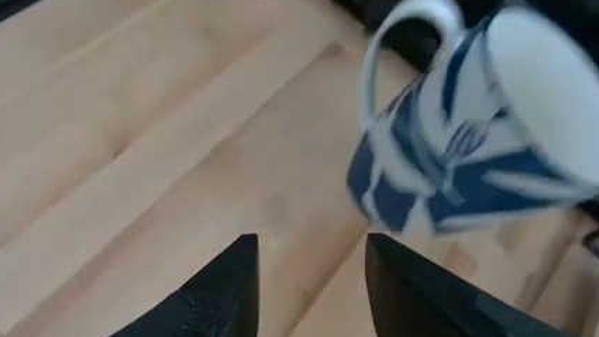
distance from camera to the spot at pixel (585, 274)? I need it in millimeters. ~431 mm.
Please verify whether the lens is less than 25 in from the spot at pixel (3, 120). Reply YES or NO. YES.
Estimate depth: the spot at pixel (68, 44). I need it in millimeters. ~369 mm.
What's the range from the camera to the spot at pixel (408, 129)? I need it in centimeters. ~20.7 cm.
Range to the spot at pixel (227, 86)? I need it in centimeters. ~39.8 cm.
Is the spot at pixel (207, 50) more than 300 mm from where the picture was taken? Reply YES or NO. YES.
